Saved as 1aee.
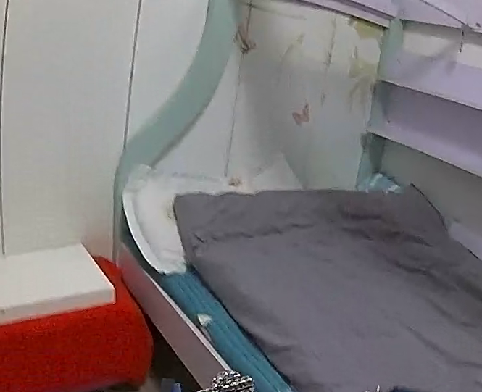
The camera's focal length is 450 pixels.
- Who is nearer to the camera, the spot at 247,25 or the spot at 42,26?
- the spot at 42,26
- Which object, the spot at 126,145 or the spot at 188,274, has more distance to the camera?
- the spot at 126,145
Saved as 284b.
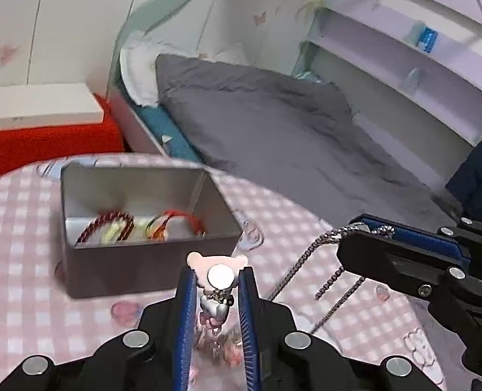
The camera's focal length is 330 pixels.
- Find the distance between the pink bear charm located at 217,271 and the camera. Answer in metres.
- 0.12 metres
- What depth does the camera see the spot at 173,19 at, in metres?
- 1.32 metres
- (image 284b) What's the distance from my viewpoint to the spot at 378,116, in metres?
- 1.65 metres
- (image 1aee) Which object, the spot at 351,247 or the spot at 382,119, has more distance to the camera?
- the spot at 382,119
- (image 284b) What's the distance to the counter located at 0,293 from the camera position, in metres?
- 0.20 metres
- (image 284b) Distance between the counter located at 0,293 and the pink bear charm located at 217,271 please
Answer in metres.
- 0.21 metres
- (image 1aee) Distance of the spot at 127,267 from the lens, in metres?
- 1.37 metres
